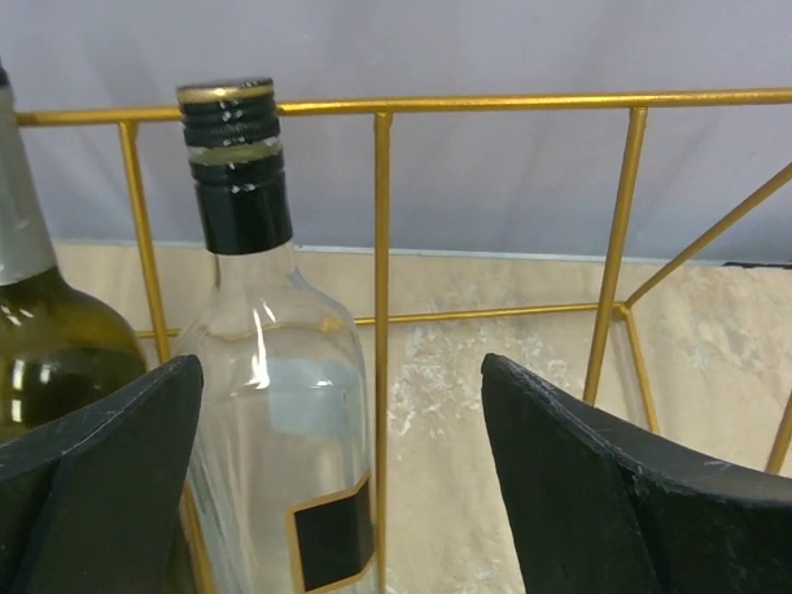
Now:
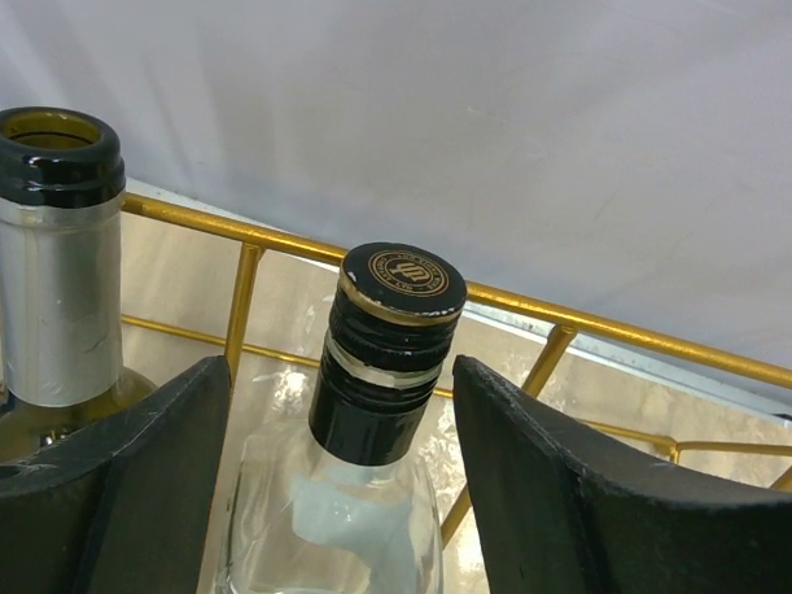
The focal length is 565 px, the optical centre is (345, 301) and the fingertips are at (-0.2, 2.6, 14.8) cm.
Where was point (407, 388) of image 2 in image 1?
[252, 160]
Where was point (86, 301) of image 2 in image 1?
[4, 182]
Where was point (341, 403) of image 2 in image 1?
[205, 192]
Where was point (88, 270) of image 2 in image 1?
out of view
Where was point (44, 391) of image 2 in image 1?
out of view
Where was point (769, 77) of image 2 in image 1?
out of view
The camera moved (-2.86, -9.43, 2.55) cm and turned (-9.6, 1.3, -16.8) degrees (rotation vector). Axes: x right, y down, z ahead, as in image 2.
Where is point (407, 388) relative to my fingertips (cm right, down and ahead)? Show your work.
Same point in image 1: (252, 160)
Lens distortion: small
Without the rotation = (252, 160) rotated by (9.6, -1.3, 16.8) degrees = (295, 30)
Parallax in y = 30 - 388 = -358 px
Pixels from centre = 30 - 301 = -271 px
Depth = (focal length * move down - pixels from centre * move ahead) / parallax = (565 * (-9.43) - (-271) * 2.55) / (-358) = (-5327.95 - (-691.05)) / (-358) = -4636.9 / (-358) = 13.0 cm
Right of the camera = (x - centre x) * depth / focal length = (407 - 345) * 13.0 / 565 = 1.4 cm
Down from the camera = (y - centre y) * depth / focal length = (388 - 301) * 13.0 / 565 = 2.0 cm
From the fingertips = (right, down, depth) - fingertips = (1.4, 2.0, 13.0) - (-0.2, 2.6, 14.8) = (1.6, -0.6, -1.8) cm
Between the fingers? maybe
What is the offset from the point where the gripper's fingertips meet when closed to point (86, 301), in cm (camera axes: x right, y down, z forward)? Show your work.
Same point in image 1: (4, 182)
Lens distortion: small
Without the rotation = (4, 182) rotated by (9.6, -1.3, 16.8) degrees = (30, -29)
Parallax in y = -29 - 301 = -330 px
Pixels from centre = -29 - 301 = -330 px
Depth = (focal length * move down - pixels from centre * move ahead) / parallax = (565 * (-9.43) - (-330) * 2.55) / (-330) = (-5327.95 - (-841.5)) / (-330) = -4486.45 / (-330) = 13.6 cm
Right of the camera = (x - centre x) * depth / focal length = (86 - 345) * 13.6 / 565 = -6.2 cm
Down from the camera = (y - centre y) * depth / focal length = (301 - 301) * 13.6 / 565 = 0.0 cm
From the fingertips = (right, down, depth) - fingertips = (-6.2, 0.0, 13.6) - (-0.2, 2.6, 14.8) = (-6.0, -2.6, -1.2) cm
Between the fingers? no
